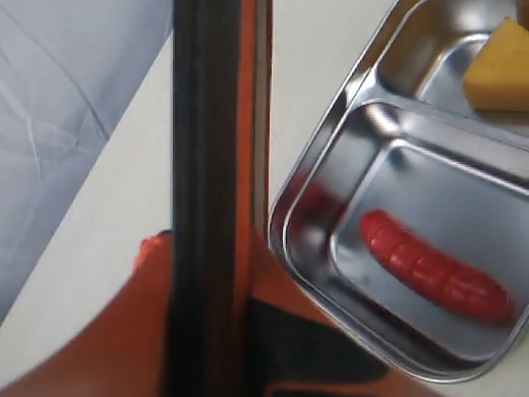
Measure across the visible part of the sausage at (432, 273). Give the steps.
Physical size: about 2.7 cm
Opposite edges: (420, 294), (445, 253)
Apparent size = sqrt((445 - 420)^2 + (294 - 253)^2) = 48 px
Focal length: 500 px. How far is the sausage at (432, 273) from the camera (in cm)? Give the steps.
Depth = focal length * physical size / apparent size = 500 * 2.7 / 48 = 28.1 cm
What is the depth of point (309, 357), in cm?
6.8
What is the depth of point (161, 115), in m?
0.556
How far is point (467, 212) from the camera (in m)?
0.307
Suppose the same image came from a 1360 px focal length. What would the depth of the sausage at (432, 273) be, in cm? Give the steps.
Depth = focal length * physical size / apparent size = 1360 * 2.7 / 48 = 76.5 cm
